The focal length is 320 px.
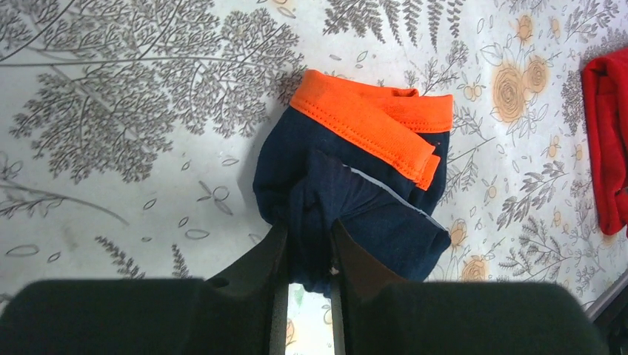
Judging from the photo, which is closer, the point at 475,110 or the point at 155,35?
the point at 155,35

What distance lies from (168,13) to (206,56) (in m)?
0.022

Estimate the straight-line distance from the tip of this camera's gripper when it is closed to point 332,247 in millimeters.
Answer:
43

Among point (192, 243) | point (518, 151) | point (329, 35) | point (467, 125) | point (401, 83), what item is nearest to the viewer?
point (192, 243)

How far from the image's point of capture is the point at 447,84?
0.693 ft

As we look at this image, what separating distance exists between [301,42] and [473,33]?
0.137 meters

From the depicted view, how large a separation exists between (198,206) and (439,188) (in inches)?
4.86

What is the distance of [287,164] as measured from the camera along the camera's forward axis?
0.444 ft

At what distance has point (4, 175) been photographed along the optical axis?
111 mm

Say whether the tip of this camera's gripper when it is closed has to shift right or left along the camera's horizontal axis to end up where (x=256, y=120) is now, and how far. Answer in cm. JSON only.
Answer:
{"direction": "left", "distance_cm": 2.6}

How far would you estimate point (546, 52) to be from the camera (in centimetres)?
26.5

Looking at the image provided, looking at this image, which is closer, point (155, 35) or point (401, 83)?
point (155, 35)

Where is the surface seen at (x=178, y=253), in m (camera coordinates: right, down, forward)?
(-0.060, 0.032, 0.139)

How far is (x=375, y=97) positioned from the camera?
149 mm

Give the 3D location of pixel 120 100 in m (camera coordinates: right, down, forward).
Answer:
(-0.078, -0.032, 0.126)

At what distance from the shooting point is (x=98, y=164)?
0.405 feet

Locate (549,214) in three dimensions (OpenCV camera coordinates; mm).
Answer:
(206, 29, 278)

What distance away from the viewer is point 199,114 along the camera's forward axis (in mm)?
140

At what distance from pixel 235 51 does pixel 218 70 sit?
12 mm

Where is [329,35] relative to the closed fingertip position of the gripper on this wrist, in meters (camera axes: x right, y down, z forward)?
(0.010, -0.096, 0.019)

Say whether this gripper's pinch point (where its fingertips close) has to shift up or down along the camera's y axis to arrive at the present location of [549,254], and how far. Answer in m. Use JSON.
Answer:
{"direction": "down", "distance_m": 0.047}

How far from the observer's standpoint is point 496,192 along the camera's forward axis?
24.2cm

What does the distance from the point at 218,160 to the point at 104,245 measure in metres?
0.056

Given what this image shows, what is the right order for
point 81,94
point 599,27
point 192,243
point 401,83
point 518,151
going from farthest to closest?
point 599,27 > point 518,151 > point 401,83 > point 192,243 > point 81,94

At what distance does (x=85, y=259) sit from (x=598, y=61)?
15.85 inches

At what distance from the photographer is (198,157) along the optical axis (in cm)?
14.0

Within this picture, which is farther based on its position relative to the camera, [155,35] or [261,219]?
[261,219]
